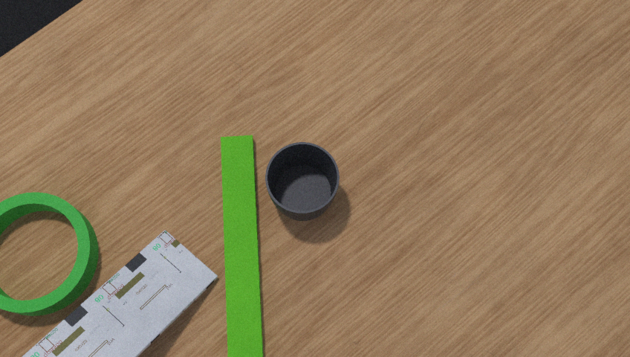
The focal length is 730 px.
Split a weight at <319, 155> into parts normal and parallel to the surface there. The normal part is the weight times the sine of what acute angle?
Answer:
3°
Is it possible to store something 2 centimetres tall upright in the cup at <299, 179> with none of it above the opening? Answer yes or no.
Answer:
yes
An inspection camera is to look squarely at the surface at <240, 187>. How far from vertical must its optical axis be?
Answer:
0°
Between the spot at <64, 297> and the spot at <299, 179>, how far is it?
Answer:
20 centimetres
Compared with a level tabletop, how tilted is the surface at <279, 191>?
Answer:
1°
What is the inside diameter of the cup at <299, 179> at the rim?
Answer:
5 centimetres
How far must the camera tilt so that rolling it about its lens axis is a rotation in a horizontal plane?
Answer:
16°
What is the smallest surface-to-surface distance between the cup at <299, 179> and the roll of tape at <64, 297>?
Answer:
14 centimetres
